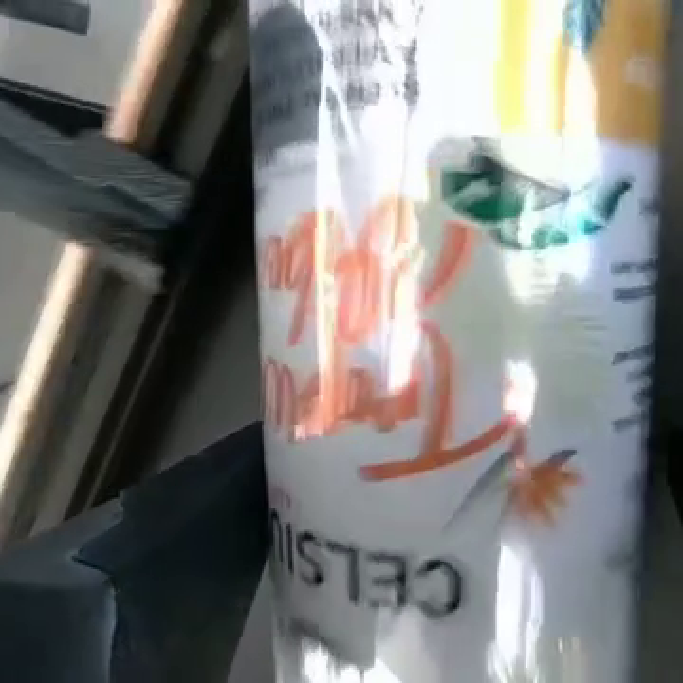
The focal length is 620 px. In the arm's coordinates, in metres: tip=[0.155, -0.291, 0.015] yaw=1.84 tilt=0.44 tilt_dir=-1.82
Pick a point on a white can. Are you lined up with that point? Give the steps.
White can: at (456, 302)
Where the gripper would land: (478, 452)
Offset right in the image ≈ 0.008 m (as if seen from straight overhead; perspective puts the point's pixel left of the landing spot)
Offset up in the image ≈ 0.030 m
Image right, in the arm's axes = (cos(yaw), sin(yaw)) = (cos(1.84), sin(1.84)) = (-0.266, 0.964)
Image up, in the arm's axes = (-sin(yaw), cos(yaw)) = (-0.964, -0.266)
Move = offset right * image right + offset up * image up = 0.008 * (-0.266, 0.964) + 0.030 * (-0.964, -0.266) = (-0.031, 0.000) m
Target = tip + move = (0.155, -0.291) + (-0.031, 0.000) = (0.124, -0.291) m
Distance to move = sqrt((-0.031)^2 + 0.000^2) = 0.031 m
Lined up (within 0.02 m)? 0.031 >= 0.02, so no
